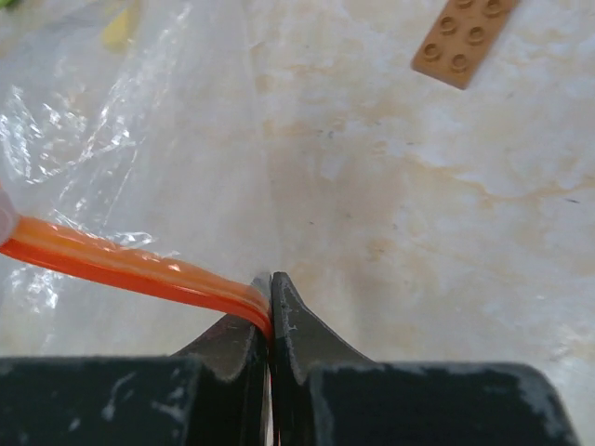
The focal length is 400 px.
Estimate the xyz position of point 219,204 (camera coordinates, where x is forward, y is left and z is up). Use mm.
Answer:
(262, 51, 12)

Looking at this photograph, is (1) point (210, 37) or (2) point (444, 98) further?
(1) point (210, 37)

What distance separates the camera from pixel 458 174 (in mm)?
216

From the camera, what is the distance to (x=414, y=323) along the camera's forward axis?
214 millimetres

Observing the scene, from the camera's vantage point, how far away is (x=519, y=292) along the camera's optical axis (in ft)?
0.657

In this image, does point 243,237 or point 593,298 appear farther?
point 243,237

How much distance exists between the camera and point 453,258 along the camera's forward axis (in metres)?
0.212

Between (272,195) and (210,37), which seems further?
(210,37)

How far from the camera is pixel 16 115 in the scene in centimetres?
34.0

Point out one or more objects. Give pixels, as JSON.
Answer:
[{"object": "zipper", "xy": [122, 260]}, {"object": "clear bag", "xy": [122, 139]}]

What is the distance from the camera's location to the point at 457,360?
0.205 m

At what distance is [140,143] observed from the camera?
29.1 cm

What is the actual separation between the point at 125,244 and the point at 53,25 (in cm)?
21.5

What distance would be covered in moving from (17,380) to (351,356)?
2.33 inches

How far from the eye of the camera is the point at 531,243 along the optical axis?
0.660 ft

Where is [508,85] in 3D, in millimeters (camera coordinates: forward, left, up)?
(214, -111, 72)

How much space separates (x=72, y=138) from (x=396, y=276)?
10.63 inches

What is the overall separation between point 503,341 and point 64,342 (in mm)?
293
